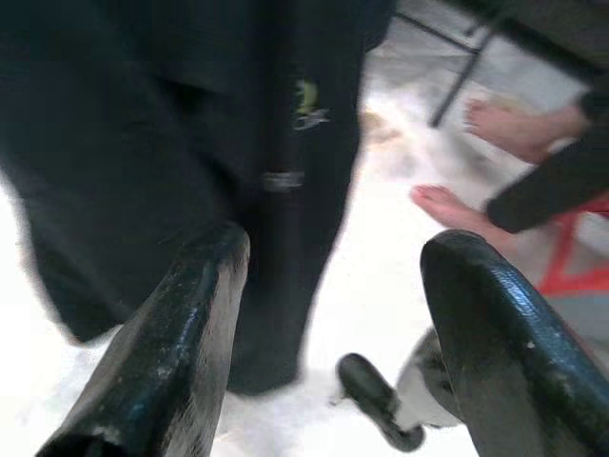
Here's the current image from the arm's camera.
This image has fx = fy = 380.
If you stretched a string from the point at <461, 164> straight to the point at <383, 332>, how long would it be in millimetres? Return JSON.
Answer: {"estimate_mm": 479}
Figure out whether the point at <558, 263> or the point at <519, 306> is nearer the camera. Return JSON.
Answer: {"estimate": "point at <519, 306>"}
Check if the point at <383, 332> is closer to camera than the point at <461, 164>. Return JSON.
Answer: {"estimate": true}
Is the point at <350, 309> nearer to the point the photo was taken from than the point at <230, 245>? Return JSON.
Answer: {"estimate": false}
What is the distance between the camera and the point at <479, 323> in millimetres? Return JSON.
Answer: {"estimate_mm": 71}
